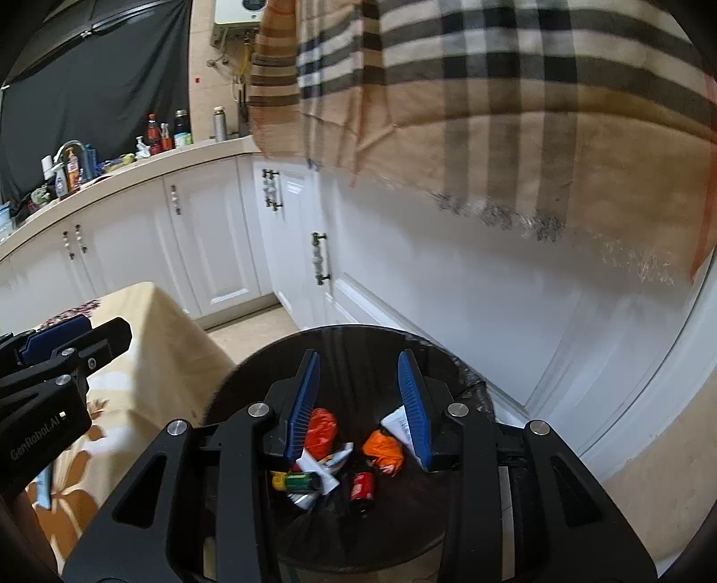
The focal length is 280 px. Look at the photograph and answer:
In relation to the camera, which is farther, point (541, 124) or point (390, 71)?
point (390, 71)

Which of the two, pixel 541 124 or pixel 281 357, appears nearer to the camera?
pixel 541 124

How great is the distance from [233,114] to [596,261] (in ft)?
5.297

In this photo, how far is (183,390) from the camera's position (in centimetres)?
27.4

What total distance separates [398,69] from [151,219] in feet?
3.317

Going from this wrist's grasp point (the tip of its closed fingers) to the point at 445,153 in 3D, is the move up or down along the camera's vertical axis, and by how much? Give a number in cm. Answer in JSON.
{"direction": "up", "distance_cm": 14.3}

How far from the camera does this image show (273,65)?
34.1cm

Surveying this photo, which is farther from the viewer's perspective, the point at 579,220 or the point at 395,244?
the point at 395,244

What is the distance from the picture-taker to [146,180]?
0.701 m

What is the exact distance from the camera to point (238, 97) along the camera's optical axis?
1.131m

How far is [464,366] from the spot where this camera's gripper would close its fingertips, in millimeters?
177

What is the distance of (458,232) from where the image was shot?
270 millimetres

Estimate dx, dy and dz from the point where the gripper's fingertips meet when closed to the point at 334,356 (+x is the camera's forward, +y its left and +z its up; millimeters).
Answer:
(203, 33, -46)

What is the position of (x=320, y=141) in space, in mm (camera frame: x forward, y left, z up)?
(329, 53, 196)

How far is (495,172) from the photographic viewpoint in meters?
0.165

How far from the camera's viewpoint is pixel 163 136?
105.4cm

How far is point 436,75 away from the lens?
16.0 cm

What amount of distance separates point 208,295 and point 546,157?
1225 mm

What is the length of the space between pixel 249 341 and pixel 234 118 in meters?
1.161

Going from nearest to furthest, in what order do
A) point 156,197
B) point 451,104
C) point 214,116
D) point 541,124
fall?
point 541,124 < point 451,104 < point 156,197 < point 214,116

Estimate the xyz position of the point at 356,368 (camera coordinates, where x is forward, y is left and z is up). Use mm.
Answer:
(335, 5, -99)

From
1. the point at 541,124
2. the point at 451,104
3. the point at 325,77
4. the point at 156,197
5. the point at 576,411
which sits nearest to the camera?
the point at 541,124

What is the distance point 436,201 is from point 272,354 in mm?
242

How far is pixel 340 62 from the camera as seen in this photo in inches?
9.32

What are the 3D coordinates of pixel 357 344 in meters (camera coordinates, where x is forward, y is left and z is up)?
(0.332, 0.003, -0.067)

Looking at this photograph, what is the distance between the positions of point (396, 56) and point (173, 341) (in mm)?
409

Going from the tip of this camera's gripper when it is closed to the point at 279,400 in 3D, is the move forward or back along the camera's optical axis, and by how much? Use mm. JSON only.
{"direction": "back", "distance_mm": 46}
